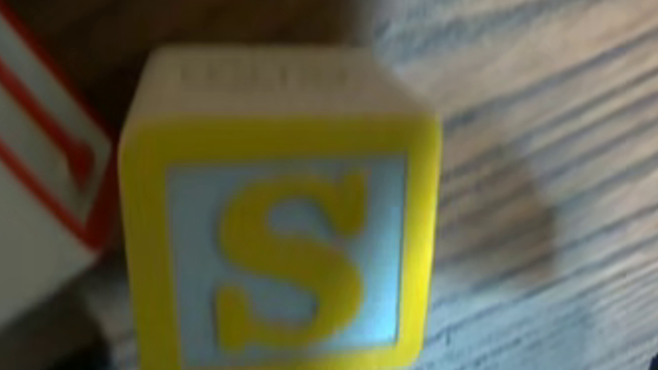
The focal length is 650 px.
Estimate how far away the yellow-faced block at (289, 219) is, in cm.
6.5
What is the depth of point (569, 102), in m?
0.10
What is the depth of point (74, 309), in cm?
9.3
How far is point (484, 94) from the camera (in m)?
0.10
